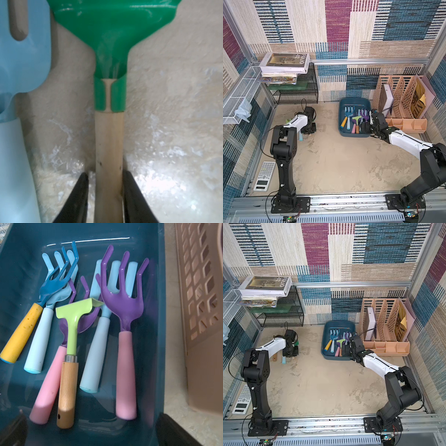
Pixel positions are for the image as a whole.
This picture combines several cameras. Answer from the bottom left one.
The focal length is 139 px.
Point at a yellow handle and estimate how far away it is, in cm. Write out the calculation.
Position in the image: (25, 330)
Edges: (5, 361), (39, 305)
Apparent size = sqrt((39 - 5)**2 + (361 - 305)**2) = 66 px
True size ~ 10.3 cm
Depth = focal length * true size / apparent size = 139 * 10.3 / 66 = 21.7 cm
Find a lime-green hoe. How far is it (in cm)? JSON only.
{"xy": [72, 325], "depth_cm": 19.5}
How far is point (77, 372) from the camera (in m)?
0.194
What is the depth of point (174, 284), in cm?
23.6
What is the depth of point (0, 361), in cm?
23.0
